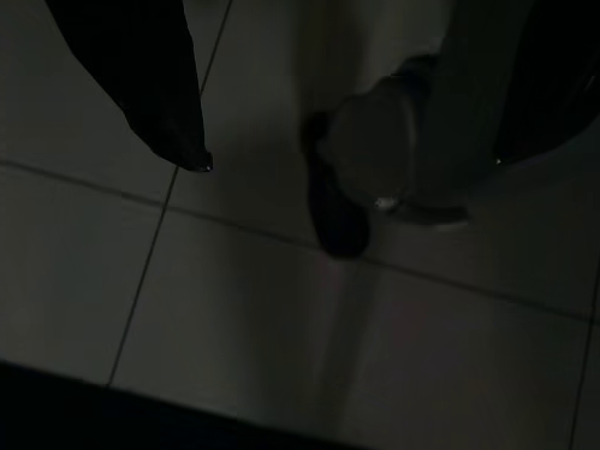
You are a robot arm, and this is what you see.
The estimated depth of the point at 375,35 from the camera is 630mm.
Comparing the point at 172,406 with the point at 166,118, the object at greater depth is the point at 172,406.
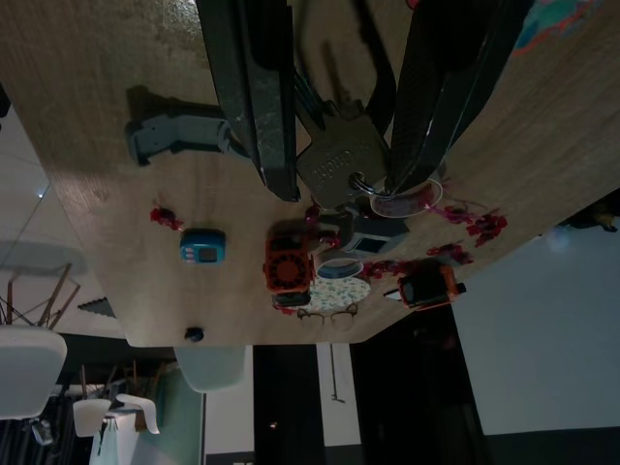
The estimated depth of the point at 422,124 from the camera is 81mm.
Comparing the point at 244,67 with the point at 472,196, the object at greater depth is the point at 472,196.
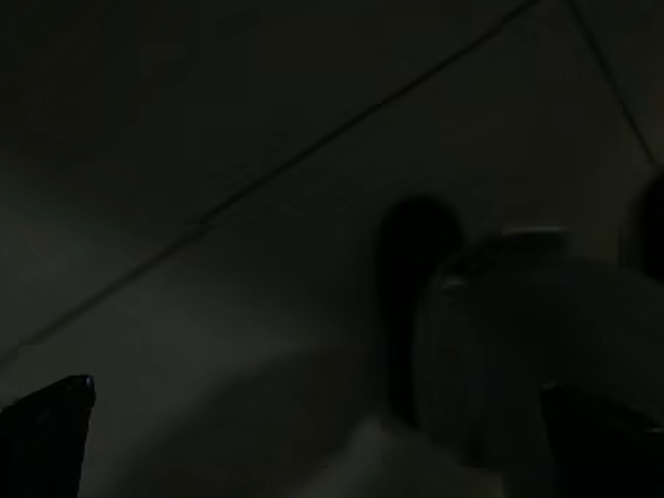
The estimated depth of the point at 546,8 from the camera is 581mm.
